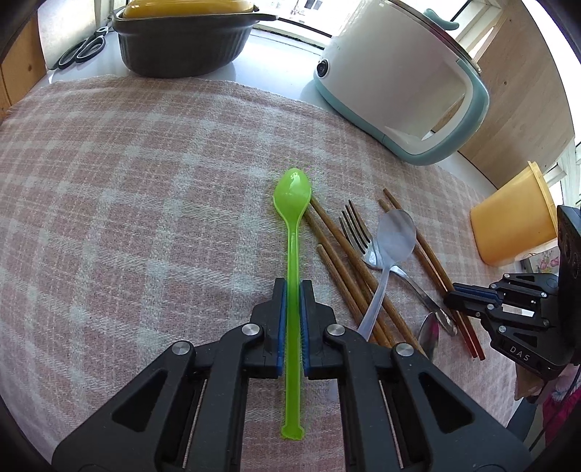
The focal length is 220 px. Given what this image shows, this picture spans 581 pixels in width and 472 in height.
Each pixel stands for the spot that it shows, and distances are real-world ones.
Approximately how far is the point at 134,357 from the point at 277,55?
36.4cm

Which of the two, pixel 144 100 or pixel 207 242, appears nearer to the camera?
pixel 207 242

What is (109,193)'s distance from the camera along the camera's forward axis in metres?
0.108

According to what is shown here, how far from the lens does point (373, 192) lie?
0.187 meters

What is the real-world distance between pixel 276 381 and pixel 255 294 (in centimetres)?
5.3

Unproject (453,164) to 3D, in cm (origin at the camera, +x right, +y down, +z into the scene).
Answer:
(29.5, -11.9, 31.7)

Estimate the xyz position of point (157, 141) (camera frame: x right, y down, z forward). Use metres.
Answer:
(-0.098, -0.064, 0.134)

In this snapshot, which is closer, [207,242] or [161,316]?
[161,316]

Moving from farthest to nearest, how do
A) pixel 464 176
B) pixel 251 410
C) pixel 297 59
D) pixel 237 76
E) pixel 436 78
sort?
pixel 464 176 > pixel 297 59 > pixel 237 76 > pixel 436 78 > pixel 251 410

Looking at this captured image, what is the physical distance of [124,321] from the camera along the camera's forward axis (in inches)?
3.45

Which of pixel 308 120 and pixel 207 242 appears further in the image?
pixel 308 120

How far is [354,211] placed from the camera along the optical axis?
16.8cm

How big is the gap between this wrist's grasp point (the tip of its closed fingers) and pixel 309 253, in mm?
26

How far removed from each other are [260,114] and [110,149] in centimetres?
13.0

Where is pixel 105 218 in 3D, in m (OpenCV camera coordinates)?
(-0.114, -0.007, 0.103)

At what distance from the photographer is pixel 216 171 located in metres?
0.142

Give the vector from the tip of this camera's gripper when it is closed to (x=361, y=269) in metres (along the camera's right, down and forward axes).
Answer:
(0.047, -0.008, 0.013)

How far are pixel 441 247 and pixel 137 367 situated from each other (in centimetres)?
27.5

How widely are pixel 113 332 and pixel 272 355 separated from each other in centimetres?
9.1

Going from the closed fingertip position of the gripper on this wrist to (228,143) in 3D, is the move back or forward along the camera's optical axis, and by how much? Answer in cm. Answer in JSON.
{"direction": "forward", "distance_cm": 2.3}

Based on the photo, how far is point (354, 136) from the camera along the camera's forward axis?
8.36 inches

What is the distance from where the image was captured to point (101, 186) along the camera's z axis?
0.107 m

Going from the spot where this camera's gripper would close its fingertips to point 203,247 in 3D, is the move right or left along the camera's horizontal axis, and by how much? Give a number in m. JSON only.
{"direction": "left", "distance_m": 0.050}

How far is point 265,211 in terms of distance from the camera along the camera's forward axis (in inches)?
5.63

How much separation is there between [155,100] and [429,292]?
301 mm

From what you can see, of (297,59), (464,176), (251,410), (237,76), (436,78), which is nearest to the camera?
(251,410)

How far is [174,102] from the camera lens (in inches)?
5.98
